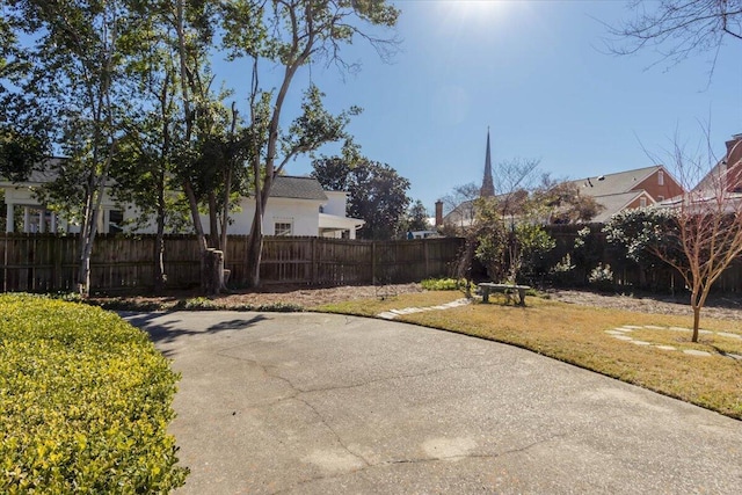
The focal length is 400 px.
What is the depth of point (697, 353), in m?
5.445
